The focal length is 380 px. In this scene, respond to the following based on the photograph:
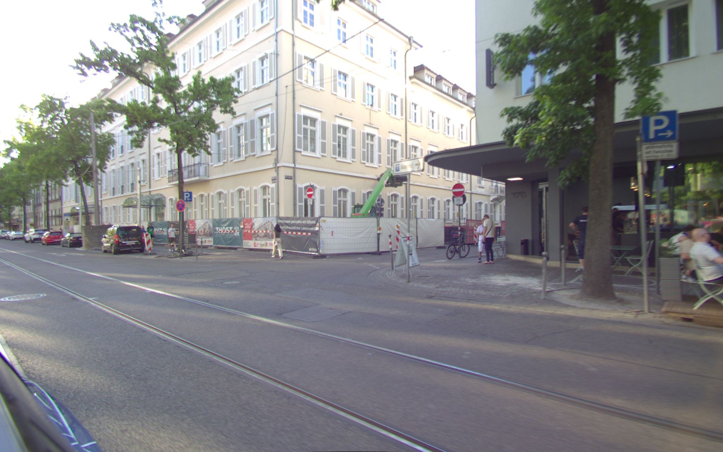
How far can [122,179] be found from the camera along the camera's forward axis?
39.9 meters

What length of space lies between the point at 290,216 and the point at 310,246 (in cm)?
355

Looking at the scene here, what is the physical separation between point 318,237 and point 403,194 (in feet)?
43.7

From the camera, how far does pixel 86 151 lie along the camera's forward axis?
31.0 metres

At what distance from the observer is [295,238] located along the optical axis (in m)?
19.4

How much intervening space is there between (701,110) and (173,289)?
12.4 m

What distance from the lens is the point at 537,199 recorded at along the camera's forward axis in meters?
14.1

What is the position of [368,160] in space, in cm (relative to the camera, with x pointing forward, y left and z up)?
(2699, -87, 449)

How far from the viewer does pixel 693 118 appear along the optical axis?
7.87m

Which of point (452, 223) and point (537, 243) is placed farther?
point (452, 223)

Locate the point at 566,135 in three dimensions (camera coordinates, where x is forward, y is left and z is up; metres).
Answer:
(7.54, -4.22, 1.75)

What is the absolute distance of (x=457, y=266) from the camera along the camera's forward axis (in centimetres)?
1359

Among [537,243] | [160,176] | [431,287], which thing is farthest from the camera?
[160,176]

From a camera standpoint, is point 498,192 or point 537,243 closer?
point 537,243

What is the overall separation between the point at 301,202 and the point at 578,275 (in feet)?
50.3

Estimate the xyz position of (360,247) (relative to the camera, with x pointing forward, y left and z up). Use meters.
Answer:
(19.30, -0.21, -1.12)

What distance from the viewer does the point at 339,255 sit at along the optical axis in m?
20.8

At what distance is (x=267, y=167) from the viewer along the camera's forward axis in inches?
865

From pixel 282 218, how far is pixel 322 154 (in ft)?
16.3

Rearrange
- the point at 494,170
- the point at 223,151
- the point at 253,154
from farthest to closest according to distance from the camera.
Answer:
the point at 223,151
the point at 253,154
the point at 494,170

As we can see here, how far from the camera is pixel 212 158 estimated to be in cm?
2634

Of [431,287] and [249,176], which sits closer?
[431,287]

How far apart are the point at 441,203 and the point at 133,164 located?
99.2 ft
